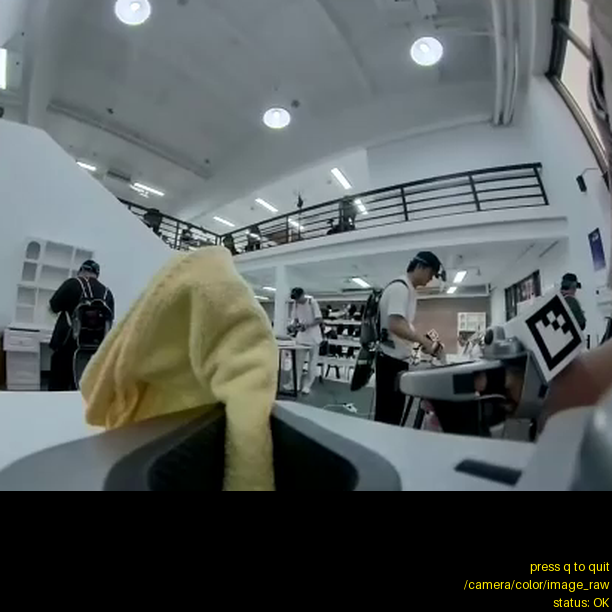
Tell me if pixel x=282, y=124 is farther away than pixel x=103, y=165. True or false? false
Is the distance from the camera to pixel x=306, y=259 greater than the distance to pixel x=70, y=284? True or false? true
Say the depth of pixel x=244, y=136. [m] 6.05 m
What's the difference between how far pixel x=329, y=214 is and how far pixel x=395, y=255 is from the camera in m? 1.26 m
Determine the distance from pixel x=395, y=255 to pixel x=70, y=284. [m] 4.91 m
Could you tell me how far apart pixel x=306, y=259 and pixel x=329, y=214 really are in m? 1.37 m
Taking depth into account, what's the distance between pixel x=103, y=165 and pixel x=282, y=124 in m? 6.36 m
